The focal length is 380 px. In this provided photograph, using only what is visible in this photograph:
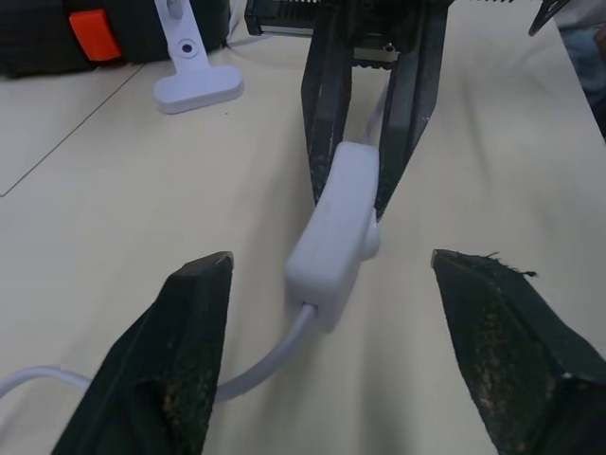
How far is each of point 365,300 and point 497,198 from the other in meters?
0.10

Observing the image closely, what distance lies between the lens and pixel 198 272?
0.270 feet

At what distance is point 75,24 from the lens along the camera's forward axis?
33.7 centimetres

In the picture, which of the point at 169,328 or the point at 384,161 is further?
the point at 384,161

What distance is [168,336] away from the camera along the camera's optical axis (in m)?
0.07

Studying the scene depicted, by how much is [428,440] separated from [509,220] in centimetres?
12.7

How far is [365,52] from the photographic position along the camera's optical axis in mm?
128

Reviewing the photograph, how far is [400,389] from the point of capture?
0.15 m

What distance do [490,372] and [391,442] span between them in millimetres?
89

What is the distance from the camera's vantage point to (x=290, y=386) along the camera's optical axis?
16.0 centimetres

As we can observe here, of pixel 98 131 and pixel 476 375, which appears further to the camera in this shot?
pixel 98 131

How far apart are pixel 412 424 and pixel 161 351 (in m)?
0.12

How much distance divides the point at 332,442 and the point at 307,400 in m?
0.02

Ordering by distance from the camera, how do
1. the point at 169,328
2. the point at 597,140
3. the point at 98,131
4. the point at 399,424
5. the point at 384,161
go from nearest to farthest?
the point at 169,328
the point at 384,161
the point at 399,424
the point at 597,140
the point at 98,131

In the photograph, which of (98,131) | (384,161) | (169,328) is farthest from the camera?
(98,131)

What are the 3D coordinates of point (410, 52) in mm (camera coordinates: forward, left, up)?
(120, -35, 57)

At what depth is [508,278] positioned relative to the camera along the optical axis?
2.94 inches

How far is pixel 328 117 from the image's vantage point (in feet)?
0.36

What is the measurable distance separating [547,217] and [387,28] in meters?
0.15

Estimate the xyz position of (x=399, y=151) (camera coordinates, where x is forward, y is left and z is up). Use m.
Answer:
(0.107, -0.027, 0.022)

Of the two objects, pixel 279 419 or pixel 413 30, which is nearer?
pixel 413 30

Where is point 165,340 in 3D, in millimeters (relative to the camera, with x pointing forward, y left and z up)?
(64, 24, -19)

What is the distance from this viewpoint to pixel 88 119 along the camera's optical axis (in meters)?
0.32
